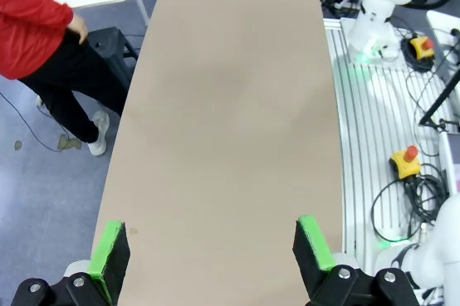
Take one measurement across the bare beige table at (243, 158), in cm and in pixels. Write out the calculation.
Actual size ≈ 60.0 cm
Edge pixels: (111, 158), (340, 158)
Size in pixels = 340 − 111 = 229 px
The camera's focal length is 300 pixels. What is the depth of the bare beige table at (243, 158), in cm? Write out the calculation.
Depth = focal length × actual size ÷ size in pixels = 300 × 60.0 ÷ 229 = 78.6 cm
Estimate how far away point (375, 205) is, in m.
0.780
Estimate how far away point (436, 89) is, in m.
0.912
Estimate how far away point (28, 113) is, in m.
2.035
